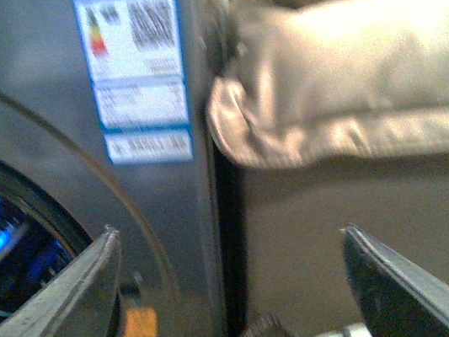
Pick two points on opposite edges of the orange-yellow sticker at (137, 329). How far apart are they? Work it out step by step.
Actual size ≈ 3.4 cm
Edge pixels: (125, 329), (157, 329)
Size in pixels = 157 − 125 = 32 px
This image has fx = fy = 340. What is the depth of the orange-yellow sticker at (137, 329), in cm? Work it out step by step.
Distance = focal length × actual size ÷ size in pixels = 340 × 3.4 ÷ 32 = 36.1 cm
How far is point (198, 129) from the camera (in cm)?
24.1
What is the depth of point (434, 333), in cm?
6.5
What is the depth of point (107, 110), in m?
0.240
